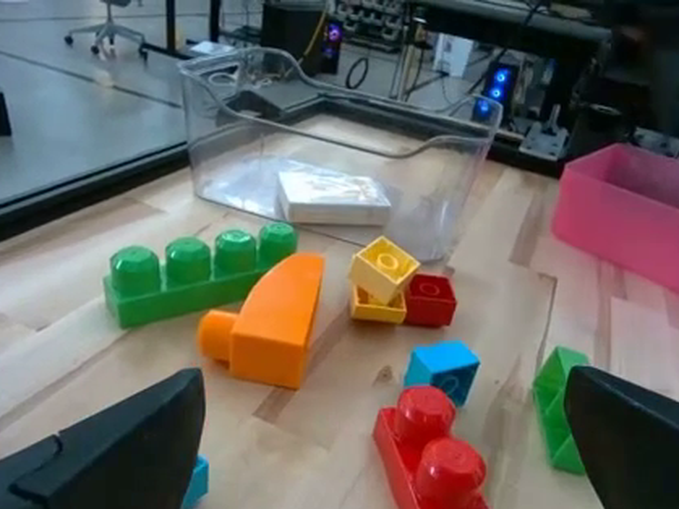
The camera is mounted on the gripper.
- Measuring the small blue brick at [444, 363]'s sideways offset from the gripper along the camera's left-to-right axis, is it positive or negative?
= positive
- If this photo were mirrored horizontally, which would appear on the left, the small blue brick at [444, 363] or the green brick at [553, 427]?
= the green brick
